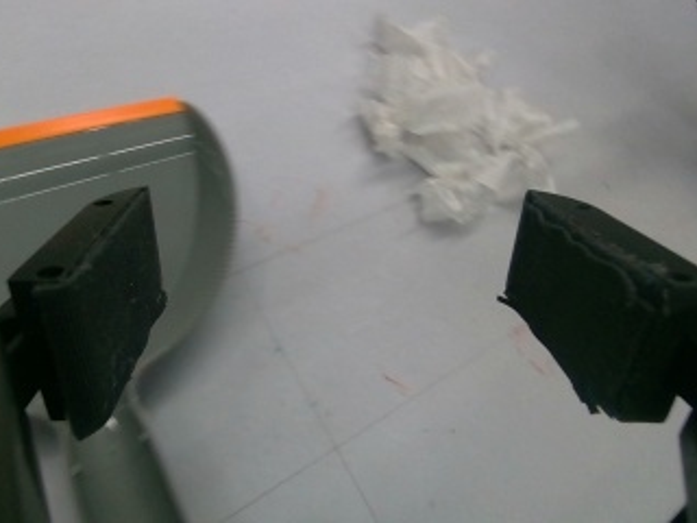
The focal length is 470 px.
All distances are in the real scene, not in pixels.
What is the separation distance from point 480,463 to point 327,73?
0.241 m

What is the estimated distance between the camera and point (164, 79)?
262 mm

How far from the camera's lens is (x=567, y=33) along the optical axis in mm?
405

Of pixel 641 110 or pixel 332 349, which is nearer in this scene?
pixel 332 349

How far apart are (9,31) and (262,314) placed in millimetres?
214

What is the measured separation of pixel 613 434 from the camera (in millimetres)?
245

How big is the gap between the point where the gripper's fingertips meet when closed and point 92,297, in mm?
52

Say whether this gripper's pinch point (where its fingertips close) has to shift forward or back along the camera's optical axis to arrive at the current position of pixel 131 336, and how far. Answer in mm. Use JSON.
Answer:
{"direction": "back", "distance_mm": 21}

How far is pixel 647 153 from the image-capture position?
36.3cm

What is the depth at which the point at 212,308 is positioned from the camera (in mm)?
212

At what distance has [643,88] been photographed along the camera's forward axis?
0.402m

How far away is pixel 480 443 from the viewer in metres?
0.221

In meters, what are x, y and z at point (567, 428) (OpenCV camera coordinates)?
(0.105, 0.081, 0.238)

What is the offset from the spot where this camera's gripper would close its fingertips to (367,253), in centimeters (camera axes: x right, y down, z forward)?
(1.4, 0.1, 14.2)

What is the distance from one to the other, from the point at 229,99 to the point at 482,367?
20.2cm

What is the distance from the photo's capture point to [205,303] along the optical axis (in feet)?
0.671

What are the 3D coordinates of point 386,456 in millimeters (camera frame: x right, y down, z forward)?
(16, 84, 206)

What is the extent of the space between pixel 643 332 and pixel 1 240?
0.232m

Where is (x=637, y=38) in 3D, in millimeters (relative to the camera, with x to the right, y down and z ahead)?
(251, -196, 435)

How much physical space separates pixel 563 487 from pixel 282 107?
0.245 m

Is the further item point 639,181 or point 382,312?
point 639,181

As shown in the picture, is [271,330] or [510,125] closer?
[271,330]

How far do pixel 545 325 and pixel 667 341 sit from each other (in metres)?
0.023

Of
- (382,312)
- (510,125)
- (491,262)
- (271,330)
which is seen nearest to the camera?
(271,330)

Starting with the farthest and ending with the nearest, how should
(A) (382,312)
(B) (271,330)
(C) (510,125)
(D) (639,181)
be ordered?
1. (D) (639,181)
2. (C) (510,125)
3. (A) (382,312)
4. (B) (271,330)

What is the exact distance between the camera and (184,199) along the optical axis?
0.761 ft

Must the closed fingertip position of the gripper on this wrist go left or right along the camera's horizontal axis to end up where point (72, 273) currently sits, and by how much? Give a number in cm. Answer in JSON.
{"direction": "left", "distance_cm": 3.7}
